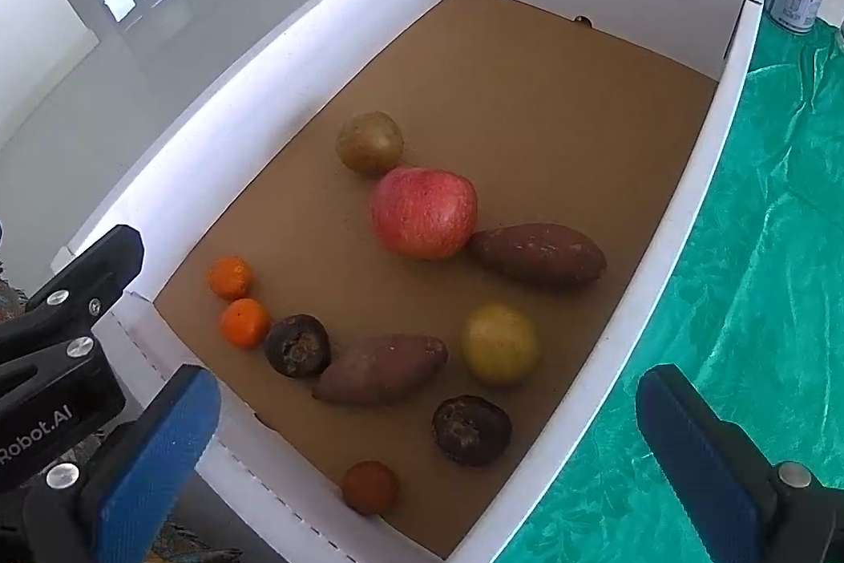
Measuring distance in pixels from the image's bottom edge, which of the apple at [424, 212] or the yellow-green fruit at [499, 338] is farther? the apple
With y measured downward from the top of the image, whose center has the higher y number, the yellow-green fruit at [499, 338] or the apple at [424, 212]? the yellow-green fruit
